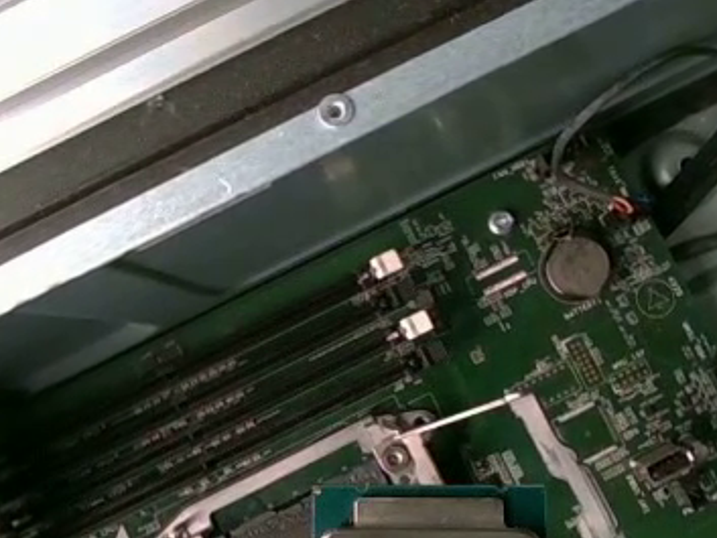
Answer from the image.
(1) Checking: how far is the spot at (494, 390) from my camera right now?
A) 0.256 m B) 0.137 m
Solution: A
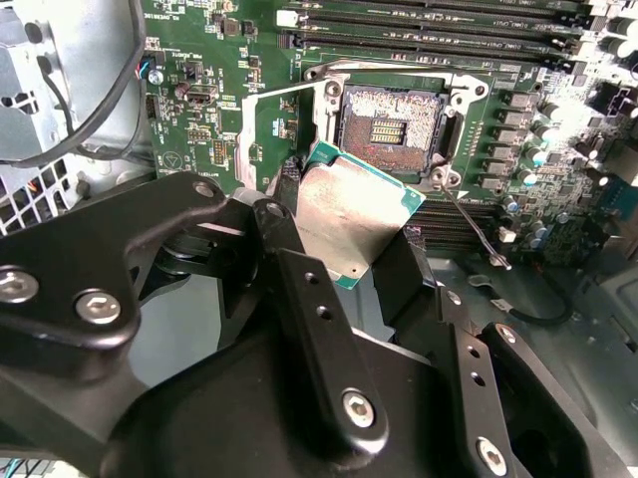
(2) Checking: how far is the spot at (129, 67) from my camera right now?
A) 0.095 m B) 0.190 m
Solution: B
